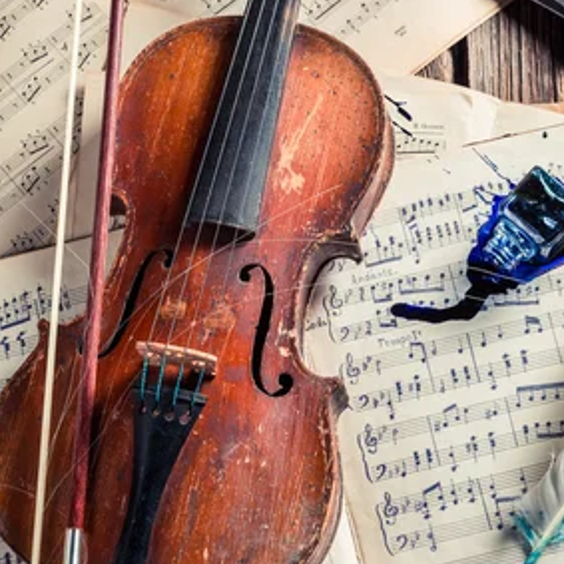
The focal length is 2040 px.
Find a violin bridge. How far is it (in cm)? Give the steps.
Position in the image: (178, 357)
Opposite edges: (136, 347), (216, 367)
Apparent size = √((216 - 136)² + (367 - 347)²) = 82 px
Physical size ≈ 4.5 cm
Distance from the camera = focal length × physical size / apparent size = 2040 × 4.5 / 82 = 112.0 cm
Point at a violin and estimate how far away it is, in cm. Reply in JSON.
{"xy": [212, 283], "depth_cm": 114.1}
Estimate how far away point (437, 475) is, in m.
1.248
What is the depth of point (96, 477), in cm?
110.7
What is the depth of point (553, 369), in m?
1.262
